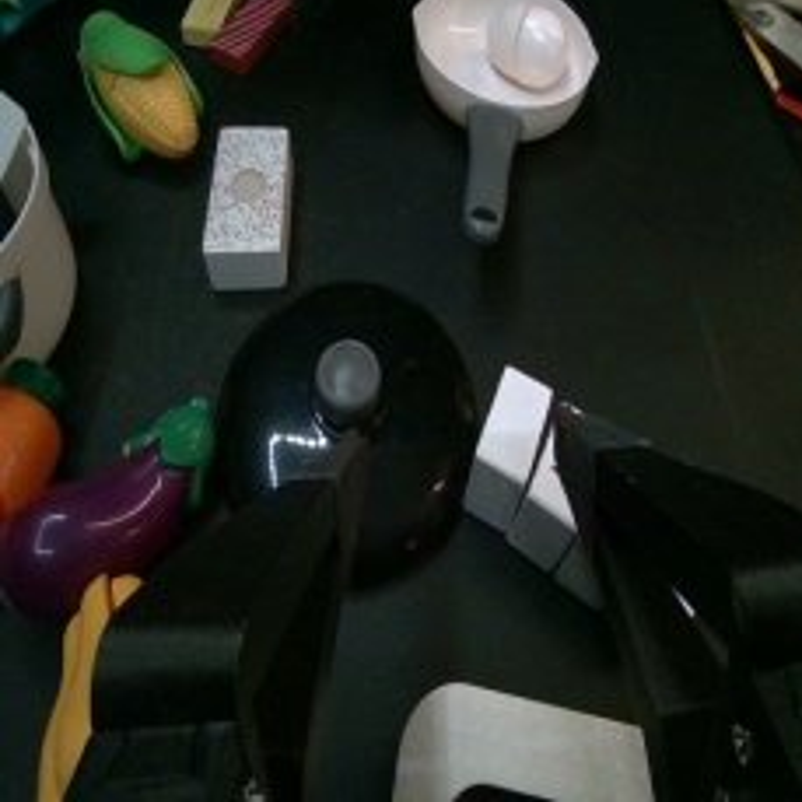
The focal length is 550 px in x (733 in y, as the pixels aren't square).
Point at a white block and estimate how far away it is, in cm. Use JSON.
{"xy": [250, 201], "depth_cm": 27.2}
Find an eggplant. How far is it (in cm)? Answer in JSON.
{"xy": [120, 520], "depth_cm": 18.3}
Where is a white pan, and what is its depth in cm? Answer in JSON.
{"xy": [460, 50], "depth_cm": 37.8}
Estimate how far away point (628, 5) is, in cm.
44.8
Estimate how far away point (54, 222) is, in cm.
23.1
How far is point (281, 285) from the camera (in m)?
0.27
